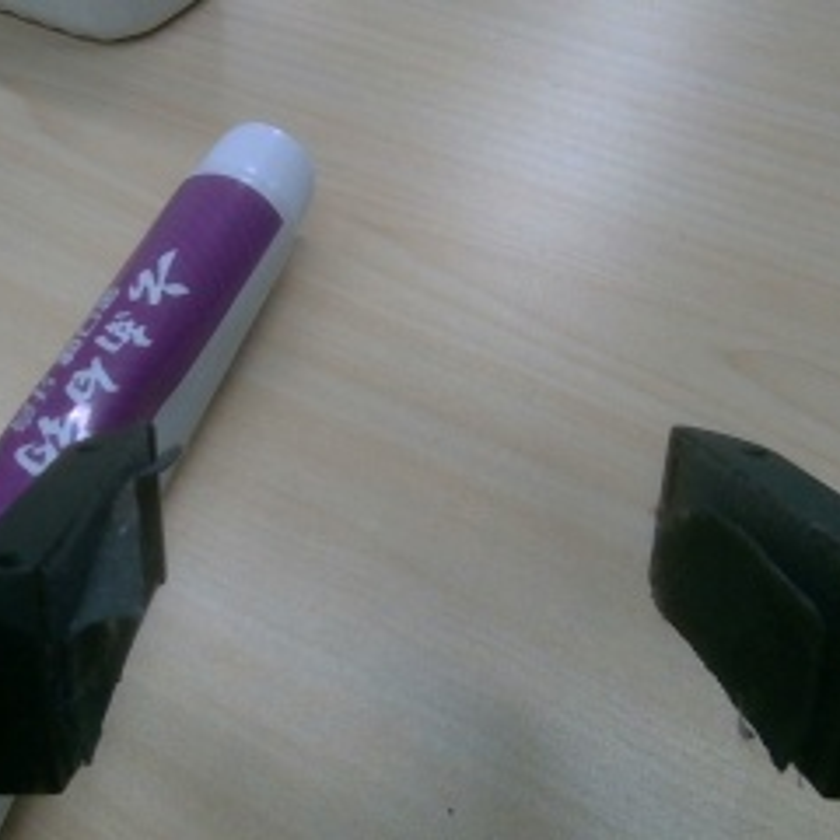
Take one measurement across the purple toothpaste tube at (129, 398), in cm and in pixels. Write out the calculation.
Actual span ≈ 3.0 cm
Opposite edges: (61, 350), (187, 439)
Apparent span = √((187 - 61)² + (439 - 350)²) = 154 px
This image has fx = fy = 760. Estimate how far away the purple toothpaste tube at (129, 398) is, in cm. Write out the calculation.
Distance from the camera = focal length · actual span / apparent span = 760 · 3.0 / 154 = 14.8 cm
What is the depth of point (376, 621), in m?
0.144
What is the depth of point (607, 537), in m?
0.155
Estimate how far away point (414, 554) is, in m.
0.152
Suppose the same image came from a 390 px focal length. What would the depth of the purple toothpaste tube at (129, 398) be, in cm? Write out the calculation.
Distance from the camera = focal length · actual span / apparent span = 390 · 3.0 / 154 = 7.6 cm
